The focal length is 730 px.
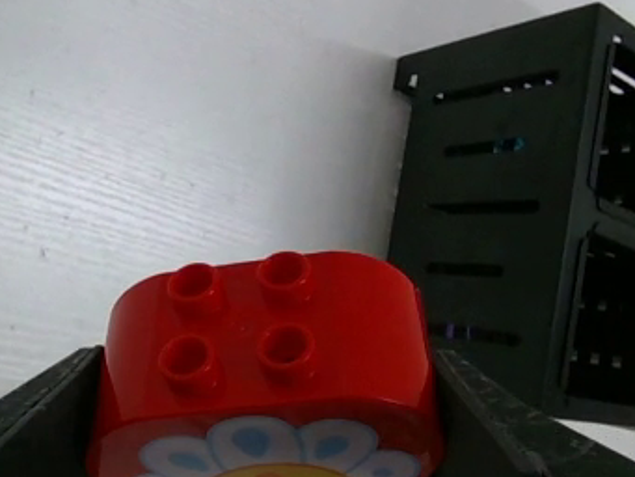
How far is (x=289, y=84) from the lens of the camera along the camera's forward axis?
0.39 meters

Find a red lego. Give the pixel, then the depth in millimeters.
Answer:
(265, 369), 112 millimeters

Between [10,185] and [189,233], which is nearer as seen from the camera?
[10,185]

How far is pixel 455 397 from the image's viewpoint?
0.12 metres

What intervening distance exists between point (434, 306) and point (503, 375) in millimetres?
57

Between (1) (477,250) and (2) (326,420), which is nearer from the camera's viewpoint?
(2) (326,420)

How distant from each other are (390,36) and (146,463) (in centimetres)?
35.9

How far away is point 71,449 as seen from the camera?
119mm

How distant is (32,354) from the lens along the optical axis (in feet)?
1.01

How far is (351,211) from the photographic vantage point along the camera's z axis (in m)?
0.42

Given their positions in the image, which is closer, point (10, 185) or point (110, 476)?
point (110, 476)

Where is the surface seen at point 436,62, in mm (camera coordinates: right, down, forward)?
(66, -97, 413)

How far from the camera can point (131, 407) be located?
115 mm

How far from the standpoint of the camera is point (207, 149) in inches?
14.28

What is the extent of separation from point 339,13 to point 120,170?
160 mm

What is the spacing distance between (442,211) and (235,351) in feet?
0.94

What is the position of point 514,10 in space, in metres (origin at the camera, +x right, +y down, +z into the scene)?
(0.133, -0.154, 0.507)

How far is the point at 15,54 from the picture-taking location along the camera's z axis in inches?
12.07
